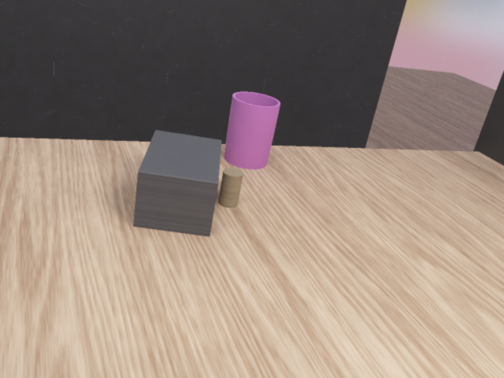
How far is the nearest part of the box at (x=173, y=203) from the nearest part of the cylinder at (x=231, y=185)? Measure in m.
0.005
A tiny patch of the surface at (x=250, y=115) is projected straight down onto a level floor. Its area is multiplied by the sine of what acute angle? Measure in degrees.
1
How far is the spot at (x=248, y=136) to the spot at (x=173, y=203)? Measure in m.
0.190
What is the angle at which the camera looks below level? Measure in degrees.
25
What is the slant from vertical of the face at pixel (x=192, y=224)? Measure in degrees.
0
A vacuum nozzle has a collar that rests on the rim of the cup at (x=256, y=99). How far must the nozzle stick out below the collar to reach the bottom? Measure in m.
0.075
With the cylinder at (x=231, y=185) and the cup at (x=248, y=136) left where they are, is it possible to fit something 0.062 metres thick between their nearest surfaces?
yes
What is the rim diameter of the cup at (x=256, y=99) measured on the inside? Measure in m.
0.054
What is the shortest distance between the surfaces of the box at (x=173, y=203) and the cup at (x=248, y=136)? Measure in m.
0.071
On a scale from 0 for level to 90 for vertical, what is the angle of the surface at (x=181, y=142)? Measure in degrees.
0
